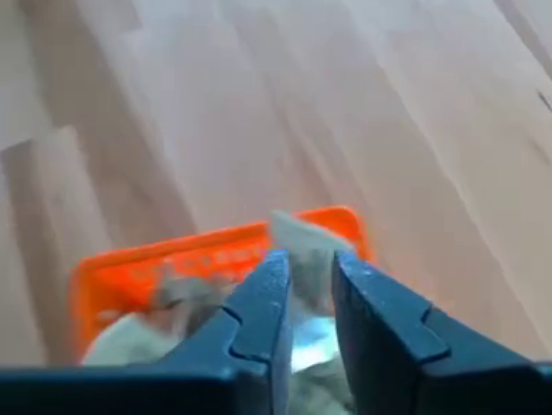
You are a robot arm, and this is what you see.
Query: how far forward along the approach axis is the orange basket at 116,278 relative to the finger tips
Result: About 65 mm
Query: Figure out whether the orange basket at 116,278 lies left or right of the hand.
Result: Left
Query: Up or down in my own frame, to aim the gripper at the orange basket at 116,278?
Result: Down
